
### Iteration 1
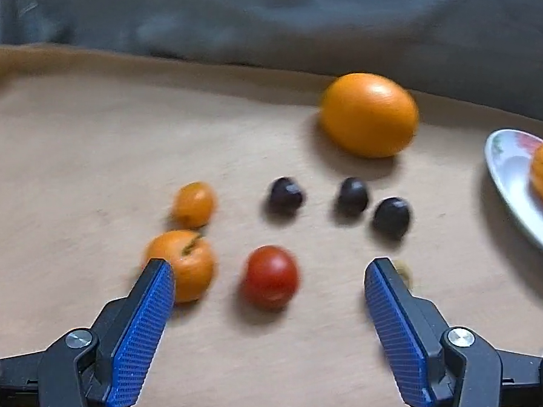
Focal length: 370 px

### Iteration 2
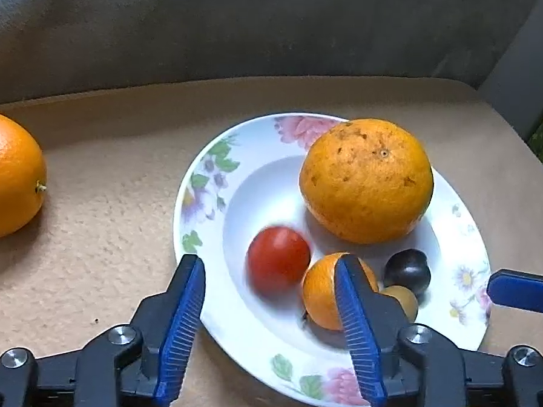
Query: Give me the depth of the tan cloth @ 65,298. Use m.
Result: Estimated at 0.152 meters.
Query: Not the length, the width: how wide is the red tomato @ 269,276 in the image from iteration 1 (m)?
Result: 0.031 meters or so.
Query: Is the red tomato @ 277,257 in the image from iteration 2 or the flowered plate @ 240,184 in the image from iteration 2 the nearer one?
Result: The red tomato, it seems.
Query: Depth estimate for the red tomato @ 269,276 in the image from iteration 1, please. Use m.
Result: The red tomato @ 269,276 in the image from iteration 1 sits about 0.181 meters away.
